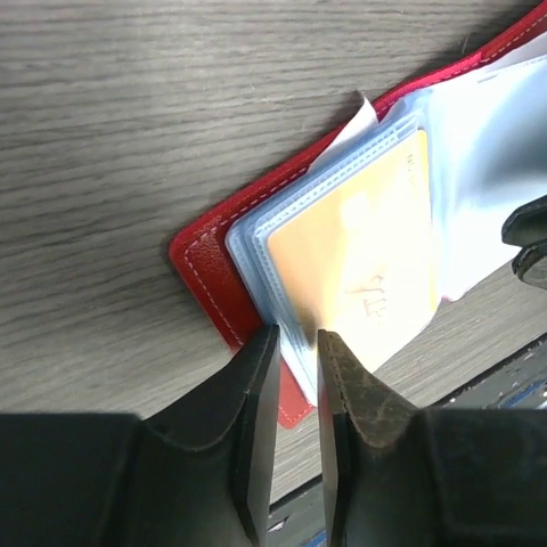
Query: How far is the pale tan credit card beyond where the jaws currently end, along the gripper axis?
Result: 0.6 in.
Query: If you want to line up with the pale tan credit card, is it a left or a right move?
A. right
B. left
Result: A.
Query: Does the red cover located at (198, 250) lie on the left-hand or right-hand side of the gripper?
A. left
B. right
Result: A.
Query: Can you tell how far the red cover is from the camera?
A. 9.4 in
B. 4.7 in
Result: B.
